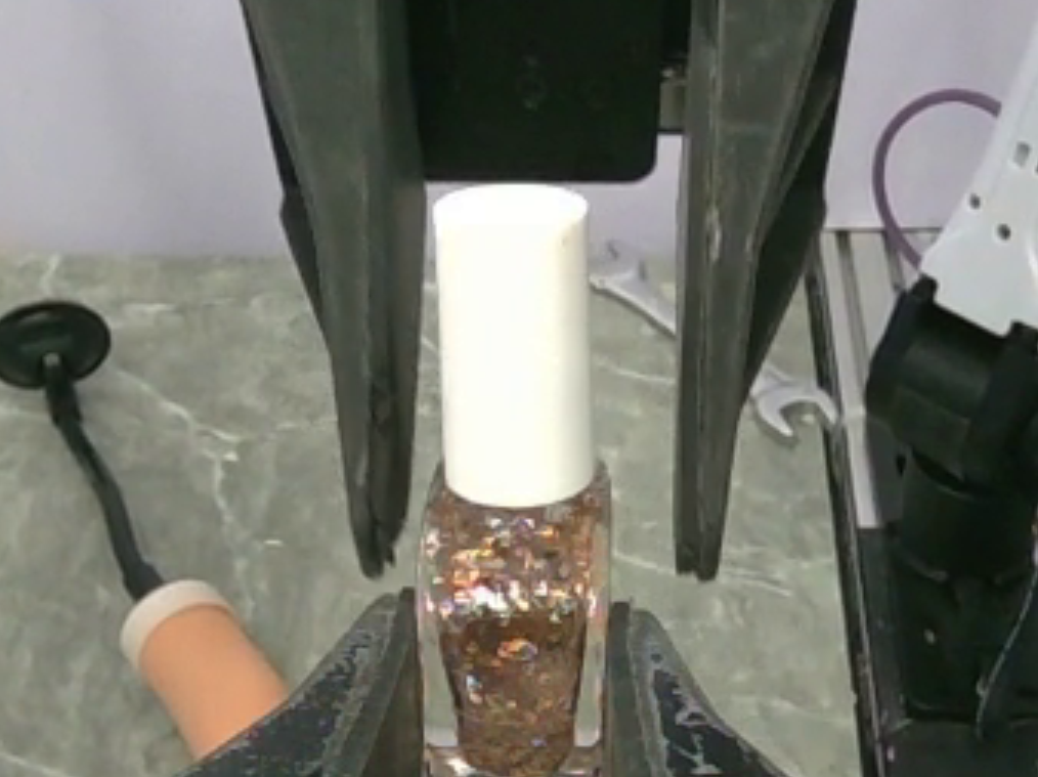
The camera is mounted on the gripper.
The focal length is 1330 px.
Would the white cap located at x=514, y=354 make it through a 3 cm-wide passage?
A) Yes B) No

A) Yes

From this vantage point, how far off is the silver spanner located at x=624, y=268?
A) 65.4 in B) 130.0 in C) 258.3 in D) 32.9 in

D) 32.9 in

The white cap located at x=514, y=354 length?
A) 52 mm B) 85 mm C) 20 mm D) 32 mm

D) 32 mm

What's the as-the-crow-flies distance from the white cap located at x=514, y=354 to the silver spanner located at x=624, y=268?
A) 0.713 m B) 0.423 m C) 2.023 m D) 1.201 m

A) 0.713 m

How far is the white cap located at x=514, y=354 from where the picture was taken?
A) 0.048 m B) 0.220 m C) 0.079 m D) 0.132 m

D) 0.132 m

